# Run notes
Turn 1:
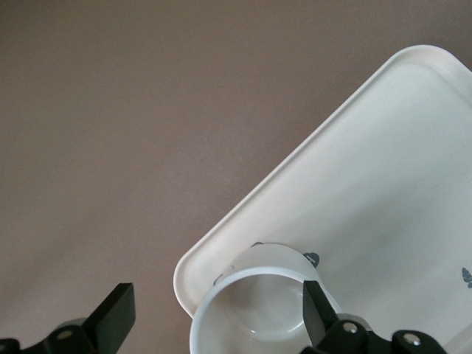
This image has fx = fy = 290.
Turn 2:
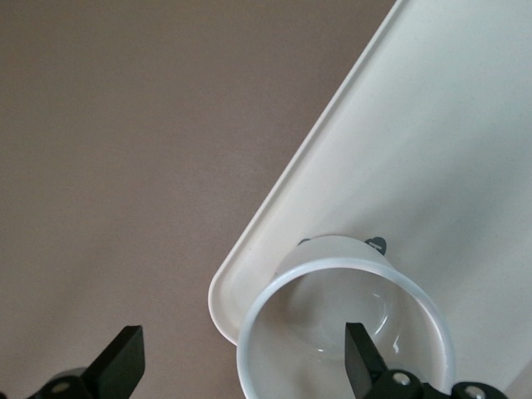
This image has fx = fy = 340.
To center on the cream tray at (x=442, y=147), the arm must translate right.
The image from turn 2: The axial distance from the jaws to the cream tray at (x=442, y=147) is 6.1 cm.
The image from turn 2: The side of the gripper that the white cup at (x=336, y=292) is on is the right.
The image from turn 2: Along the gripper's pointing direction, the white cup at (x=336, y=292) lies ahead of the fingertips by 6.3 cm.
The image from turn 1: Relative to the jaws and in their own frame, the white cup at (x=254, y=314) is 2.4 cm right, 6.2 cm down and 7.8 cm forward.
